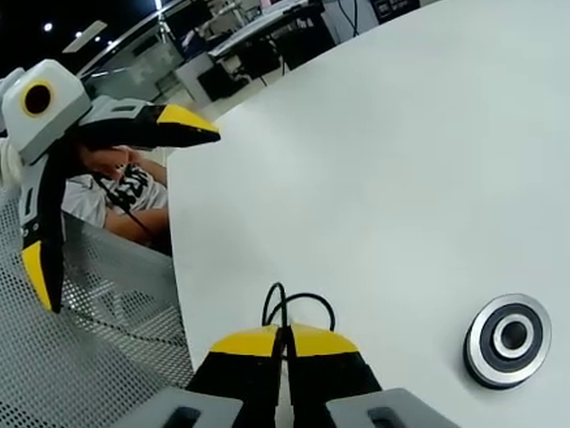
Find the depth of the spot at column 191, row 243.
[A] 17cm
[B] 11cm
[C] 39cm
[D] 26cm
[D]
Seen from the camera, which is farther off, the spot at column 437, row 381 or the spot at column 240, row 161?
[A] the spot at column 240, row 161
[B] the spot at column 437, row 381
[A]
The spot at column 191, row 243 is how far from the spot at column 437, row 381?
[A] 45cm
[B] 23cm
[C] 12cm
[B]
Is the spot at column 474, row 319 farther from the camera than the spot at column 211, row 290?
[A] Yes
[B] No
[B]
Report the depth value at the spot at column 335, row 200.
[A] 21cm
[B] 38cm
[A]
